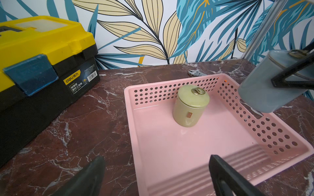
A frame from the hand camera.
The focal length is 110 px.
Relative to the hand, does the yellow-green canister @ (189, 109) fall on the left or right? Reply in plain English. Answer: Hmm, right.
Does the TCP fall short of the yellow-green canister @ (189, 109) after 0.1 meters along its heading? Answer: yes
